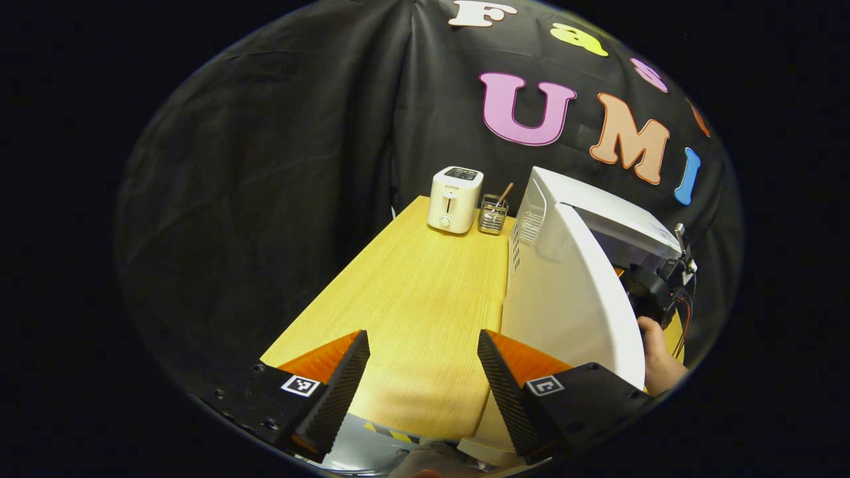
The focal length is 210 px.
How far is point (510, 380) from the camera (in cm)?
7.4
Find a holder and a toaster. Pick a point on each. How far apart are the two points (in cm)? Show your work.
Holder: pixel (493, 215), depth ≈ 60.8 cm
Toaster: pixel (454, 199), depth ≈ 52.5 cm
Difference in the image plane ≈ 13.3 cm
Depth difference = 60.8 - 52.5 = 8.3 cm
Distance = sqrt(difference in the image plane^2 + depth difference^2) = sqrt(13.3^2 + 8.3^2) = 15.7 cm
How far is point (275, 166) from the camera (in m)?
0.327
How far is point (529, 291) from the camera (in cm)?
27.2
